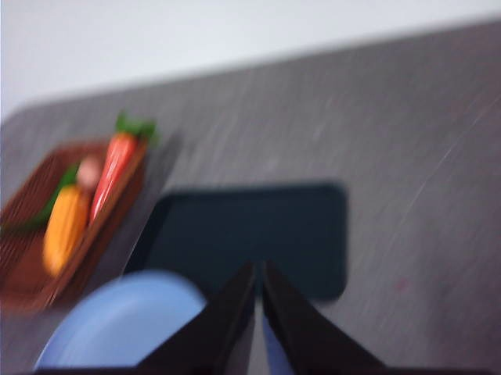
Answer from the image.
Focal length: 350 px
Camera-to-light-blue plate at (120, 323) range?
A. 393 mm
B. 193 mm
A
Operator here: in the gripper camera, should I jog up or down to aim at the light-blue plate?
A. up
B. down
B
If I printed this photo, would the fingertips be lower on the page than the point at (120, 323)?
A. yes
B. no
B
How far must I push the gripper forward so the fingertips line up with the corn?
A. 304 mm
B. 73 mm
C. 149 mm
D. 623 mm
A
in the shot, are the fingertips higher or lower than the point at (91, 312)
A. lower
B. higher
B
